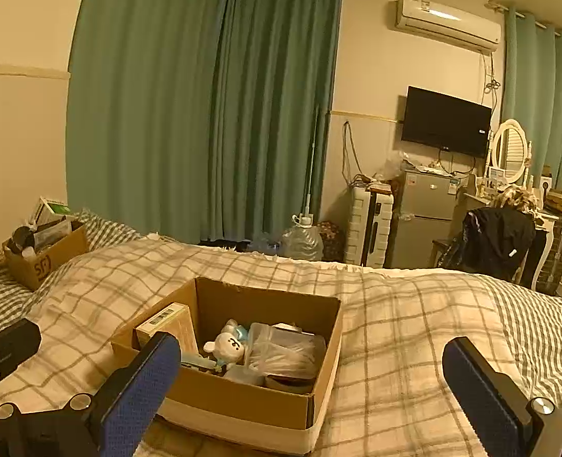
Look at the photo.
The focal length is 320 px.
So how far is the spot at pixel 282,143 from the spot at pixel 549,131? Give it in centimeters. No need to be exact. approximately 238 centimeters
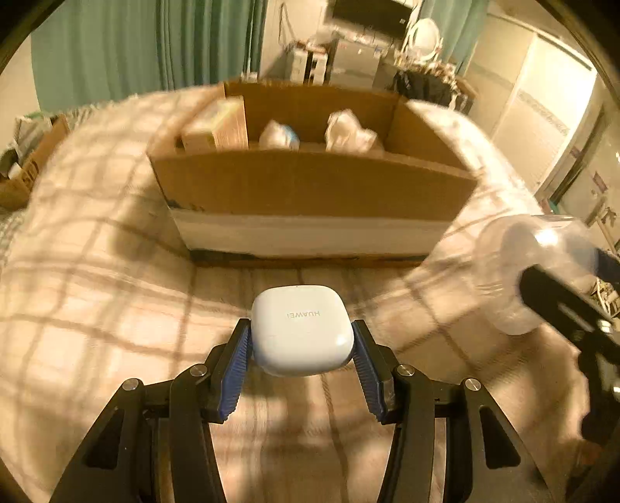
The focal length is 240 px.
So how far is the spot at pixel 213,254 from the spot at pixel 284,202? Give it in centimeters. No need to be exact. approximately 8 centimeters
